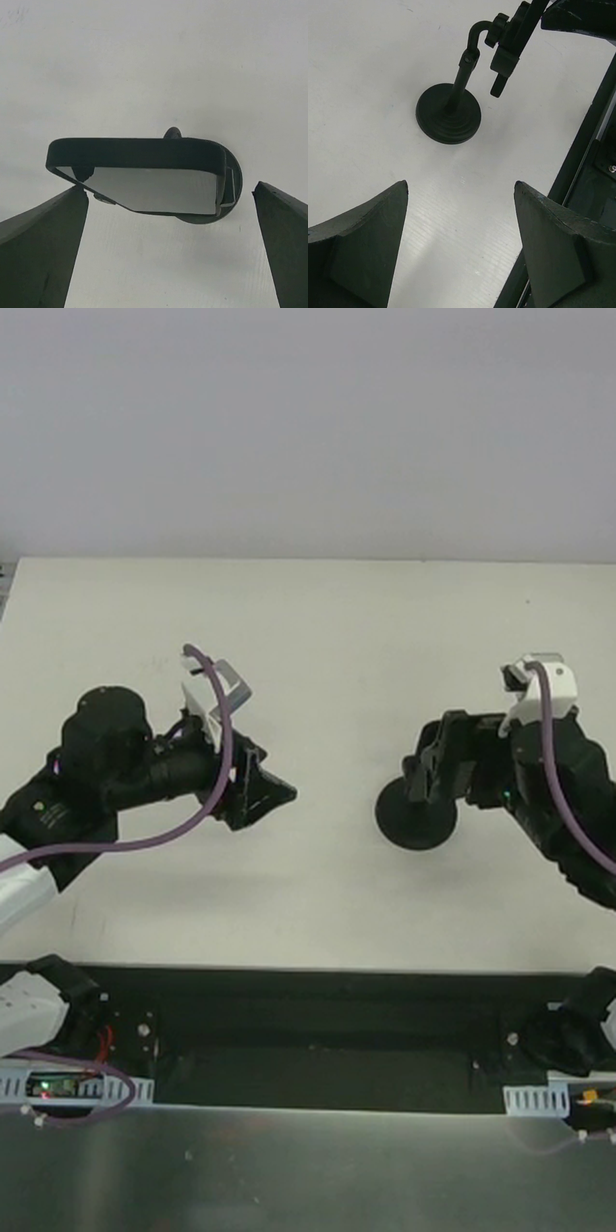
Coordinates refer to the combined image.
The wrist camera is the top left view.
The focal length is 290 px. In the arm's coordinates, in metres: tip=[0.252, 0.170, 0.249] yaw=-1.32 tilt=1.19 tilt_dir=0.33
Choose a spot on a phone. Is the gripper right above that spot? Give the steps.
Phone: at (143, 172)
Where the gripper would land: (170, 189)
Error right in the image ≈ -0.006 m
Error up in the image ≈ 0.002 m
Image right, in the arm's axes = (cos(yaw), sin(yaw)) = (cos(-1.32), sin(-1.32)) = (0.248, -0.969)
Image up, in the arm's axes = (-sin(yaw), cos(yaw)) = (0.969, 0.248)
Move = error right × image right + error up × image up = -0.006 × (0.248, -0.969) + 0.002 × (0.969, 0.248) = (0.000, 0.006) m
New position = tip + move = (0.252, 0.170) + (0.000, 0.006) = (0.252, 0.176) m
Distance to move = √(0.000² + 0.006²) = 0.006 m
Lined up (within 0.02 m)? 0.006 < 0.02, so yes
